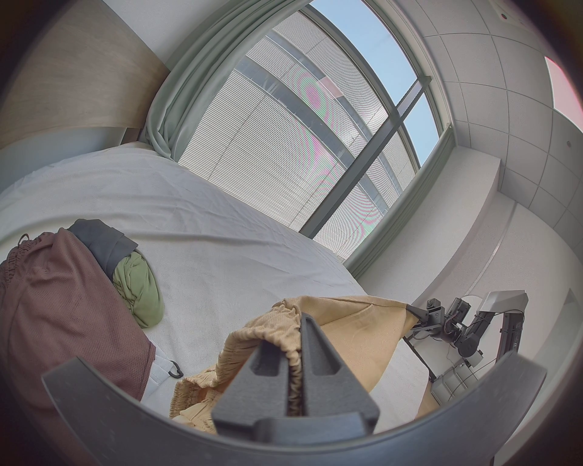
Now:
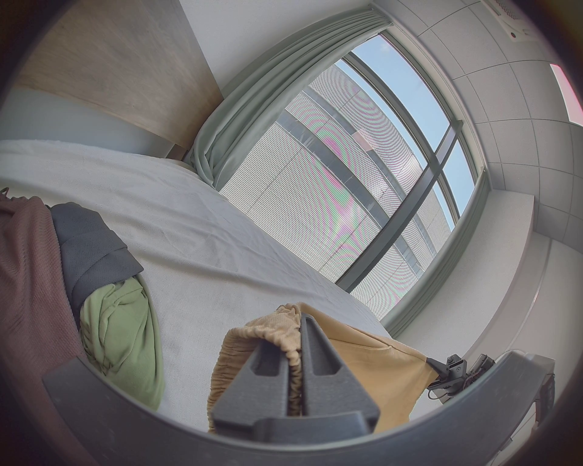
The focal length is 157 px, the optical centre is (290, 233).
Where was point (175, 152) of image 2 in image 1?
[129, 135]
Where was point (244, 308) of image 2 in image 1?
[208, 257]
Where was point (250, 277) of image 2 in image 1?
[211, 235]
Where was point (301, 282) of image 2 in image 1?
[260, 233]
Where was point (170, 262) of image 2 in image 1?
[152, 236]
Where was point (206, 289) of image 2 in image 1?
[180, 248]
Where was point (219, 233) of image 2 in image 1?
[183, 204]
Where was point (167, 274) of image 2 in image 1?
[152, 244]
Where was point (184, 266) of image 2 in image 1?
[162, 236]
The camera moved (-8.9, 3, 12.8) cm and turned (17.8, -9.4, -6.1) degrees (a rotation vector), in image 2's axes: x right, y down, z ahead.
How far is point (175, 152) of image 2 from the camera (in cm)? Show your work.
Match in image 1: (129, 135)
Lens distortion: too large to triangulate
Depth by eye ≈ 75.2 cm
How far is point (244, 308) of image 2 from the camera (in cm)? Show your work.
Match in image 1: (208, 257)
Lens distortion: too large to triangulate
Depth by eye ≈ 29.3 cm
